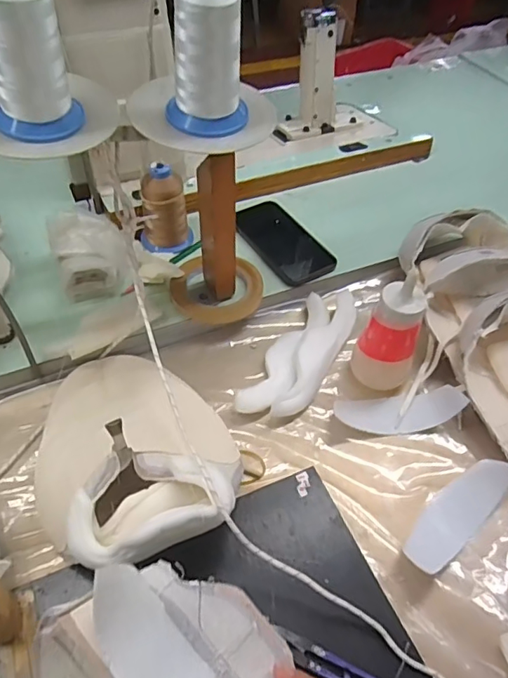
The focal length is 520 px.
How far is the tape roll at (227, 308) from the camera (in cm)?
65.2
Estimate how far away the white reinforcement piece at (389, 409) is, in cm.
56.1
